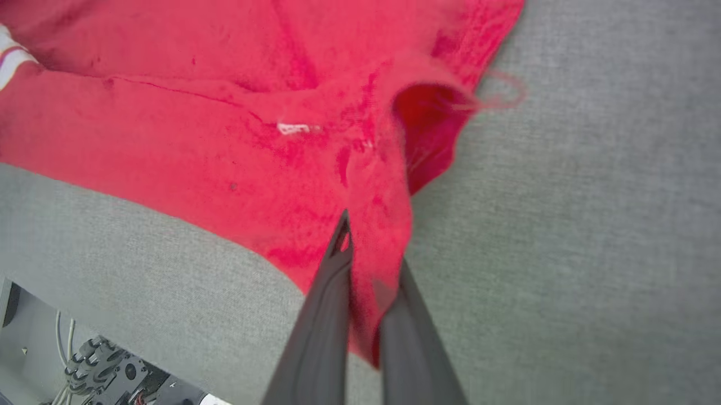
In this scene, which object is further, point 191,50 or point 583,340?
point 191,50

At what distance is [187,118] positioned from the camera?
150mm

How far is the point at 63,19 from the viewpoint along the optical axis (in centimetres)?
18.9

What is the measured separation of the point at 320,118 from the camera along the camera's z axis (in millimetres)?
125

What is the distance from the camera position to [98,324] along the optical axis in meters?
0.186

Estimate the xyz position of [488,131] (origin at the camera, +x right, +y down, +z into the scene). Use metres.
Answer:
(0.055, -0.029, 0.118)

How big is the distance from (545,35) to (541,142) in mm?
47

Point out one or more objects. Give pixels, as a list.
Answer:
- red cloth [372, 196]

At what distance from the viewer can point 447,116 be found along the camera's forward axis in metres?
0.117

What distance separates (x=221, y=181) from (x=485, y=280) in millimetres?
140

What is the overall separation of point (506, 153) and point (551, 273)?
52 millimetres

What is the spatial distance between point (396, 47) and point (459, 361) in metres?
0.142

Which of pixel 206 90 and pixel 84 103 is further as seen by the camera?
pixel 84 103

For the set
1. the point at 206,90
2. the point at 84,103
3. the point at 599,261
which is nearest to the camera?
the point at 599,261

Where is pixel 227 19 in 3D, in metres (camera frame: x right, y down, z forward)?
(-0.074, -0.101, 0.152)

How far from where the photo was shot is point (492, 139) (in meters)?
0.117

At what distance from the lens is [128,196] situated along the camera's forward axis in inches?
6.72

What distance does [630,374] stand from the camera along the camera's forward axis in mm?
103
